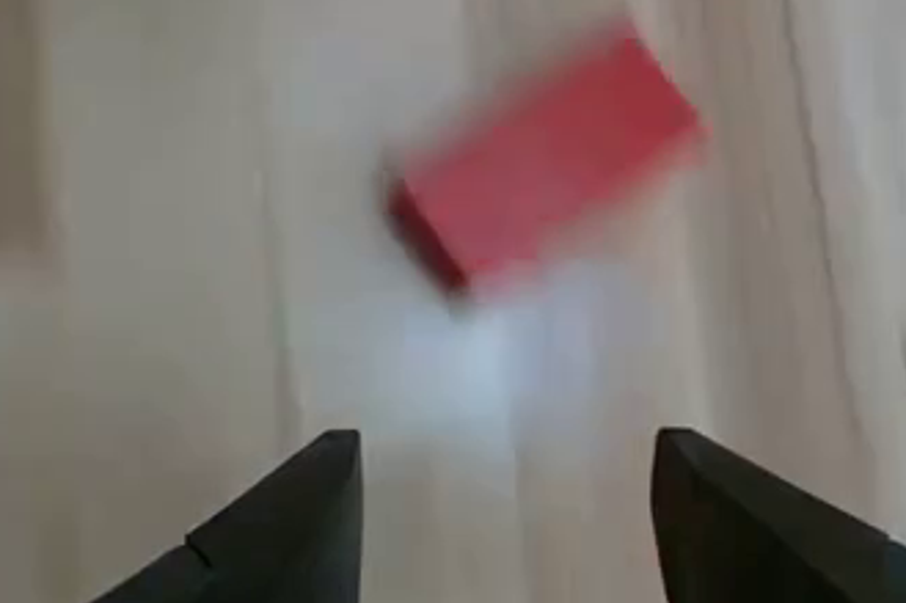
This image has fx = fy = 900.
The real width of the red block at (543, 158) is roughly 0.030 m.
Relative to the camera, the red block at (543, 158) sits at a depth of 0.178 m.
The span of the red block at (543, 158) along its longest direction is 0.064 m.
